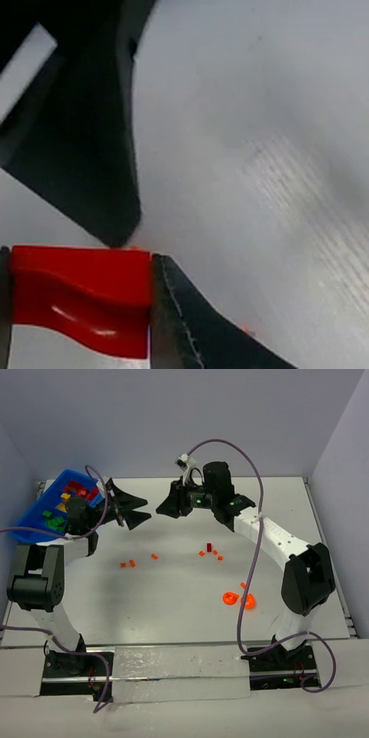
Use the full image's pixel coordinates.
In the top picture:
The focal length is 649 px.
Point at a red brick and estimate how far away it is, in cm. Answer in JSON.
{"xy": [78, 297], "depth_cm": 13.7}
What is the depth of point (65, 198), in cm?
20.7
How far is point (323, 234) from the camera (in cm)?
37.9
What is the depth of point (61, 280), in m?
0.138
